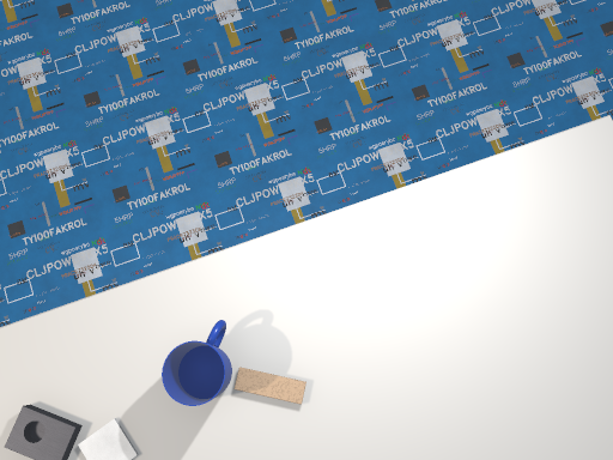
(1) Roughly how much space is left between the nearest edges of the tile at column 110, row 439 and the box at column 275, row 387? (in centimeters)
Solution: 14.5 cm.
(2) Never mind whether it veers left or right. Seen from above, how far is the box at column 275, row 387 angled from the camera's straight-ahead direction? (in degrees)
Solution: 77°.
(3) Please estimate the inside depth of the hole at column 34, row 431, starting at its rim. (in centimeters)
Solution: 1.7 cm.
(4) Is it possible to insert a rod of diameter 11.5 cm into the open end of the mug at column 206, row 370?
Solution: Nope.
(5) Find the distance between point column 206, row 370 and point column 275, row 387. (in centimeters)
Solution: 9.3 cm.
